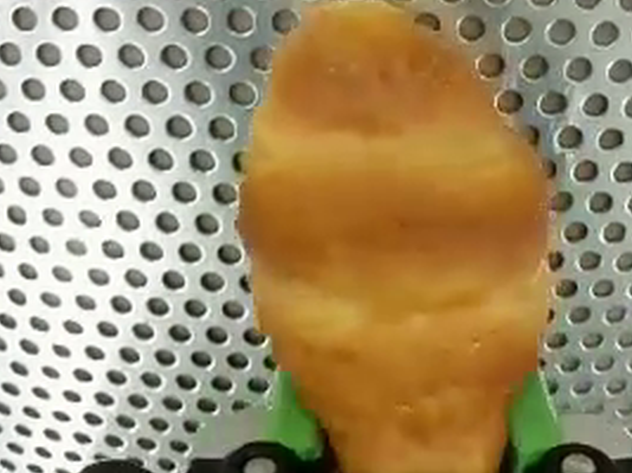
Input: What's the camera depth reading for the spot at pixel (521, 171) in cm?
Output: 10.9
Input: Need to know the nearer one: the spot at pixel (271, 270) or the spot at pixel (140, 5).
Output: spot at pixel (271, 270)
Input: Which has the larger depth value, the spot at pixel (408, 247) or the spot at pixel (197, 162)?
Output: spot at pixel (197, 162)
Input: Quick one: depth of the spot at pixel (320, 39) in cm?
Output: 10.9
